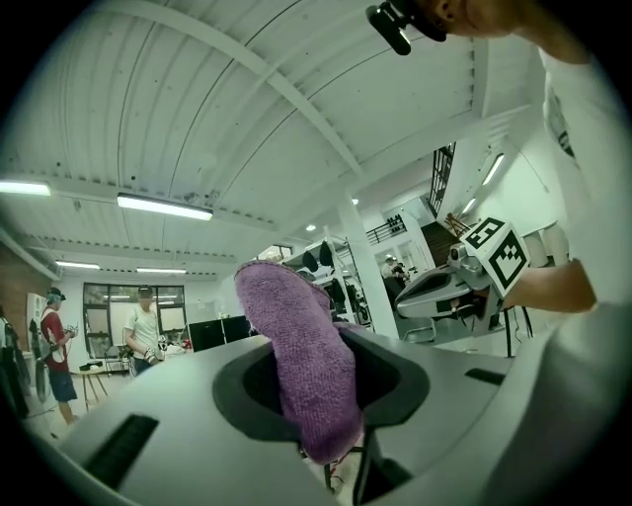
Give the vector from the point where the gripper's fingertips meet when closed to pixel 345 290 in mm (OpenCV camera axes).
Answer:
(260, 295, 1356)

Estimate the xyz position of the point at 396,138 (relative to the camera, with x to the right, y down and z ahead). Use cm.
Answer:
(109.1, -163.4, 163.5)

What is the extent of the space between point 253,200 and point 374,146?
6.448ft

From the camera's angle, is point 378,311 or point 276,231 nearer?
point 378,311

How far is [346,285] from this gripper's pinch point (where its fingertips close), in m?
1.484

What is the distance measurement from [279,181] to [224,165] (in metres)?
0.775

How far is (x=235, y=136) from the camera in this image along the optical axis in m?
1.177

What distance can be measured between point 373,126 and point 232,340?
10.686 feet

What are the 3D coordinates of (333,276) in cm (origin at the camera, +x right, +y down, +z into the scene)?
(15.5, 21.6, 153.7)

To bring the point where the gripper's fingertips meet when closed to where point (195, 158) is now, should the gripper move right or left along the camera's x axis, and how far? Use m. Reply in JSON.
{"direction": "left", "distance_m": 1.369}

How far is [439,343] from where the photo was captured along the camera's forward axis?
1337 millimetres

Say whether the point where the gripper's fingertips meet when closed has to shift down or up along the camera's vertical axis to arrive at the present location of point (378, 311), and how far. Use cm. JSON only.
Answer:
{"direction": "down", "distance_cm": 63.6}

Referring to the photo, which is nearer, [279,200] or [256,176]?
[256,176]

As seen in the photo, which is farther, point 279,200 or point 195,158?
point 279,200

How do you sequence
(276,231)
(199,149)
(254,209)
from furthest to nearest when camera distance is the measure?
(276,231), (254,209), (199,149)

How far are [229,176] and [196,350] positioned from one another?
7.029ft

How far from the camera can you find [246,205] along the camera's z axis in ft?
7.278

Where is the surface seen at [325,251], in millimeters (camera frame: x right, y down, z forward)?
(74, -42, 1575)

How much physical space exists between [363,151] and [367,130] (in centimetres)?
33.3

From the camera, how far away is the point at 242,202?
2.126m

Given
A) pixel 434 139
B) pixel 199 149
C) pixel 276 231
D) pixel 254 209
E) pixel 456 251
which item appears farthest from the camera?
pixel 276 231

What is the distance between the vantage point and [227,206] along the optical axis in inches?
82.16

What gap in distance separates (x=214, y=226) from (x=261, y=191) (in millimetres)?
1264

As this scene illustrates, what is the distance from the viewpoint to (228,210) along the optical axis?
218.6 centimetres

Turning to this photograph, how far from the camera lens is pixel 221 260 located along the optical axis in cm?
360.9

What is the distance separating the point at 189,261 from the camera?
114.83 inches

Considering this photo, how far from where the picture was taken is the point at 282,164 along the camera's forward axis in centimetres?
172.5
